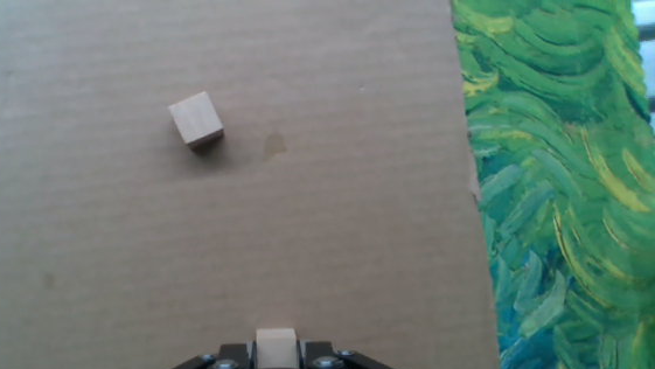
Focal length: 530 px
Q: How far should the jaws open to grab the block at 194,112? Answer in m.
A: 0.019 m
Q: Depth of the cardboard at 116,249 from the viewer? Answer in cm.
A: 26.5 cm
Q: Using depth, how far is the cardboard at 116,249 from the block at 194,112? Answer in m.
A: 0.079 m
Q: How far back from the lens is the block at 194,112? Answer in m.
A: 0.249 m
